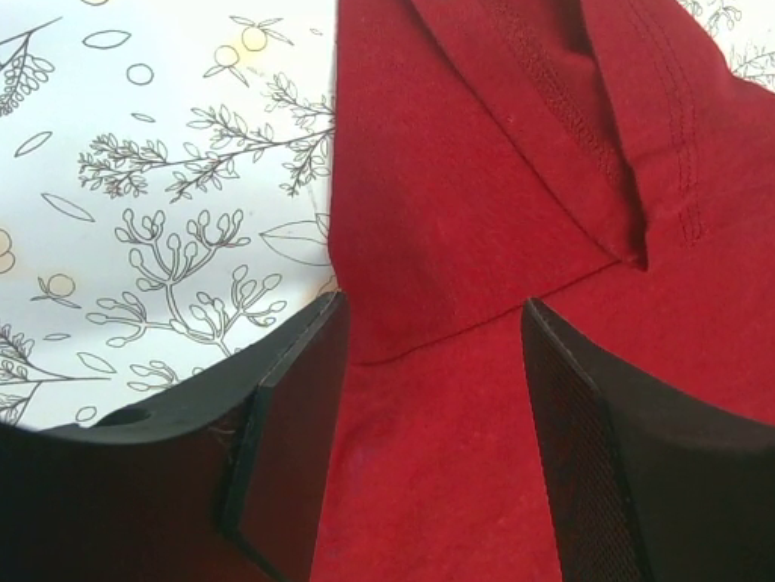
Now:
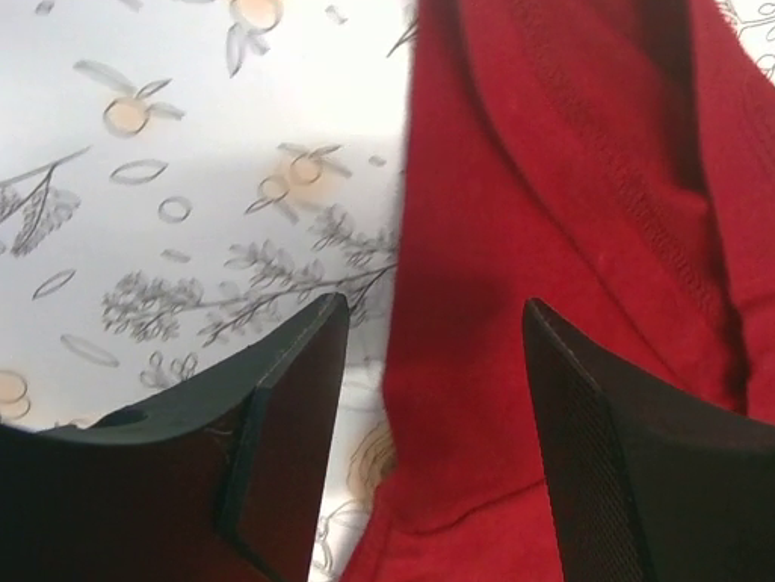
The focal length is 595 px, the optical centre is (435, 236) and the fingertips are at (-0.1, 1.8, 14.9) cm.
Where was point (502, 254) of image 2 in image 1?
[427, 115]
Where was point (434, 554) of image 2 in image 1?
[381, 387]
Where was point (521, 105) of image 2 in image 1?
out of view
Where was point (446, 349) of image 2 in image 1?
[384, 203]
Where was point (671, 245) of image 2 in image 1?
[568, 106]
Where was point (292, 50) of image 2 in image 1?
out of view
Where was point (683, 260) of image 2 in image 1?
[580, 120]
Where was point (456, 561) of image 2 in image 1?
[403, 400]
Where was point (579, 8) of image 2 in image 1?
out of view
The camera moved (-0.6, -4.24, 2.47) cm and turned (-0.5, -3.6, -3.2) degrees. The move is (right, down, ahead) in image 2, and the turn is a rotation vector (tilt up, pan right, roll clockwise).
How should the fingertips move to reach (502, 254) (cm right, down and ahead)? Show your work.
Match in image 1: (427, 115)
Lens distortion: small
Corrected for the turn = (427, 115) rotated by (0.5, 3.6, 3.2) degrees = (471, 110)
Parallax in y = 110 - 254 = -144 px
Pixels from centre = 110 - 236 = -126 px
Depth = (focal length * move down - pixels from centre * move ahead) / parallax = (595 * (-4.24) - (-126) * 2.47) / (-144) = (-2522.8 - (-311.22)) / (-144) = -2211.58 / (-144) = 15.4 cm
Right of the camera = (x - centre x) * depth / focal length = (502 - 435) * 15.4 / 595 = 1.7 cm
Down from the camera = (y - centre y) * depth / focal length = (254 - 236) * 15.4 / 595 = 0.5 cm
From the fingertips = (right, down, depth) - fingertips = (1.7, 0.5, 15.4) - (-0.1, 1.8, 14.9) = (1.8, -1.3, 0.5) cm
Between the fingers? maybe
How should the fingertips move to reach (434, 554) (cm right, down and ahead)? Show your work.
Match in image 1: (381, 387)
Lens distortion: small
Corrected for the turn = (381, 387) rotated by (0.5, 3.6, 3.2) degrees = (410, 379)
Parallax in y = 379 - 554 = -175 px
Pixels from centre = 379 - 236 = 143 px
Depth = (focal length * move down - pixels from centre * move ahead) / parallax = (595 * (-4.24) - 143 * 2.47) / (-175) = (-2522.8 - 353.21) / (-175) = -2876.01 / (-175) = 16.4 cm
Right of the camera = (x - centre x) * depth / focal length = (434 - 435) * 16.4 / 595 = 0.0 cm
Down from the camera = (y - centre y) * depth / focal length = (554 - 236) * 16.4 / 595 = 8.8 cm
From the fingertips = (right, down, depth) - fingertips = (0.0, 8.8, 16.4) - (-0.1, 1.8, 14.9) = (0.1, 7.0, 1.5) cm
Between the fingers? no
